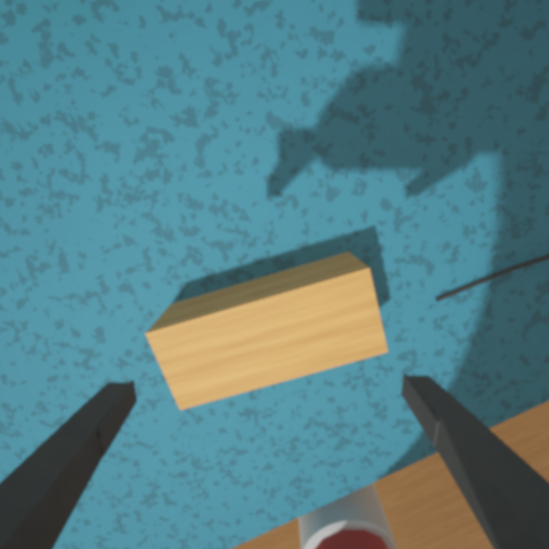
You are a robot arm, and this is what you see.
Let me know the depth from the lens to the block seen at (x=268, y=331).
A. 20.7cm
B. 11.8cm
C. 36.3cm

A.

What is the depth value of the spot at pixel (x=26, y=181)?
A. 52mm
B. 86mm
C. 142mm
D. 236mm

D.

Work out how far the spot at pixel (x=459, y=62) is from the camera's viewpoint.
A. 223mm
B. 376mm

A.

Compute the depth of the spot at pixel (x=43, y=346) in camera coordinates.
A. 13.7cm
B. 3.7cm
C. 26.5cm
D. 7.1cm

C.

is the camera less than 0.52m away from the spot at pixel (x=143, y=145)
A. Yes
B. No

A.

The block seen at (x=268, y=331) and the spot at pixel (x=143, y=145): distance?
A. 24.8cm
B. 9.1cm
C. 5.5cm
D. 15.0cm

D.

